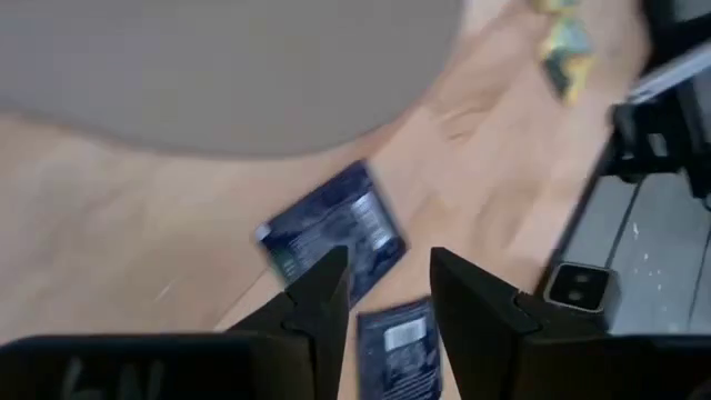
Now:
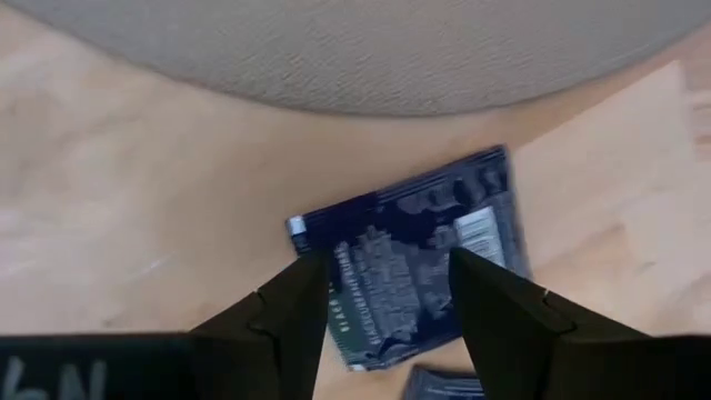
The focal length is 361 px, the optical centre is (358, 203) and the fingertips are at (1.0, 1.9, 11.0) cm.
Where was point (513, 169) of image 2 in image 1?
[372, 170]
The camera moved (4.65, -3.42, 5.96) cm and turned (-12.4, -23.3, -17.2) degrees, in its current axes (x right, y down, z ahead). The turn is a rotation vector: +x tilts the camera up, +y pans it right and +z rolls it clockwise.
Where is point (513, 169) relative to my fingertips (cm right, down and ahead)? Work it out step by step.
In image 1: (372, 170)
Lens distortion: small
With the camera's turn undone = (372, 170) rotated by (12.4, 23.3, 17.2) degrees = (557, 111)
Parallax in y = 111 - 169 = -58 px
Pixels from centre = 111 - 203 = -92 px
Depth = (focal length * move down - pixels from centre * move ahead) / parallax = (361 * (-3.42) - (-92) * 5.96) / (-58) = (-1234.62 - (-548.32)) / (-58) = -686.3 / (-58) = 11.8 cm
Right of the camera = (x - centre x) * depth / focal length = (513 - 358) * 11.8 / 361 = 5.1 cm
Down from the camera = (y - centre y) * depth / focal length = (169 - 203) * 11.8 / 361 = -1.1 cm
Offset = (right, down, depth) - fingertips = (5.1, -1.1, 11.8) - (1.0, 1.9, 11.0) = (4.1, -3.0, 0.8) cm
Would closing now pinch that exact spot? no
